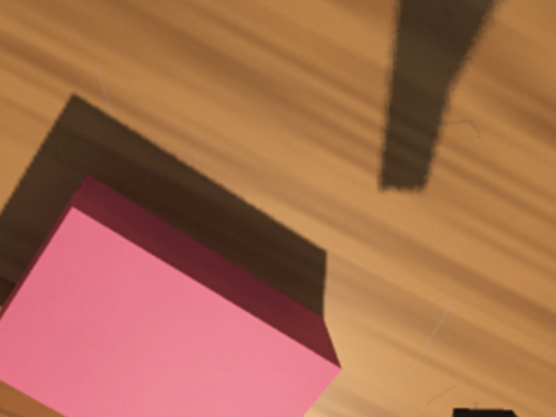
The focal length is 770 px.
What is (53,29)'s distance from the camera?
0.140 metres

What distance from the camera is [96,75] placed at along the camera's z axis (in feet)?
0.473

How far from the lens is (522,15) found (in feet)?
0.492

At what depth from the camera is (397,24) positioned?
148mm

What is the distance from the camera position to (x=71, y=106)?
0.477 ft

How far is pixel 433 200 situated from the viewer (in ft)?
0.526

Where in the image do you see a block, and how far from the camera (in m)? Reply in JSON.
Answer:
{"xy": [160, 343], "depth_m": 0.142}

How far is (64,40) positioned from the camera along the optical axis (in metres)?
0.141

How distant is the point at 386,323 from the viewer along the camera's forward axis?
16.9 centimetres
